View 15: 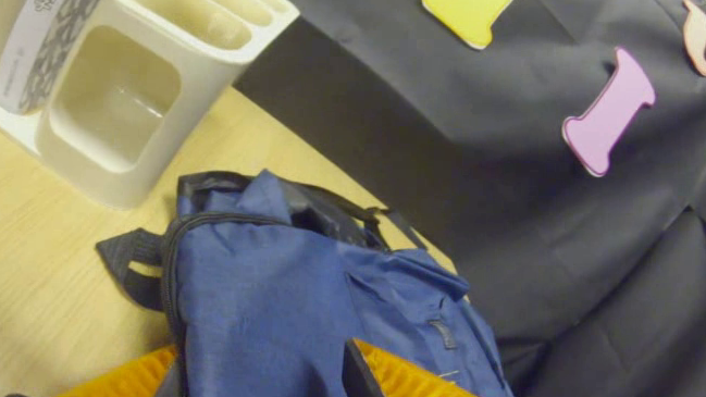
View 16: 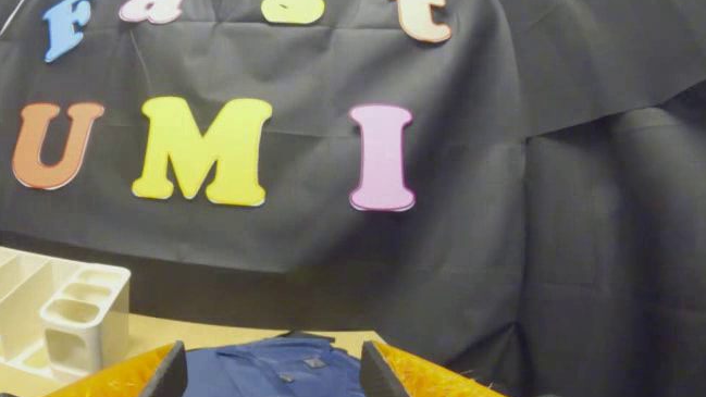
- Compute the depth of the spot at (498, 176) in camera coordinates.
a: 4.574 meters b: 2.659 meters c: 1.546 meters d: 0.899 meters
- d
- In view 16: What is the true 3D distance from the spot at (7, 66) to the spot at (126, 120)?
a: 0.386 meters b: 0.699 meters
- b
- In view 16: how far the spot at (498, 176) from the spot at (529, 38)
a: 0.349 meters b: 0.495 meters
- b
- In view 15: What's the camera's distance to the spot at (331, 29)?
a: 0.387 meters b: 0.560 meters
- b
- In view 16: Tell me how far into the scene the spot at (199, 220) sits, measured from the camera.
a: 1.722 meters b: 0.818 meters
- b
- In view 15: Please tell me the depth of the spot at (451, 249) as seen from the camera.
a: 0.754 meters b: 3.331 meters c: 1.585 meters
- a
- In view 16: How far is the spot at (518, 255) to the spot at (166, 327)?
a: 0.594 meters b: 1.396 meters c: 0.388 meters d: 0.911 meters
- d
